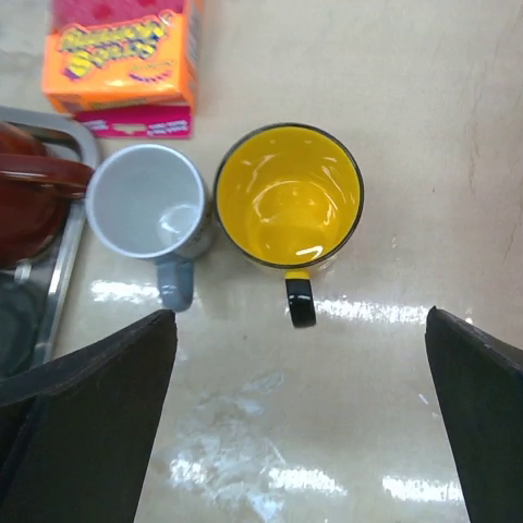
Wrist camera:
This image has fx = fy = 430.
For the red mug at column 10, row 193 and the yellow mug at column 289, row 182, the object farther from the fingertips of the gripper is the red mug.
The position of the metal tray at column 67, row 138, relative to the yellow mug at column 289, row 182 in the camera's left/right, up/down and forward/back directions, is 179 millimeters to the left, 38 millimeters up and 12 millimeters forward.
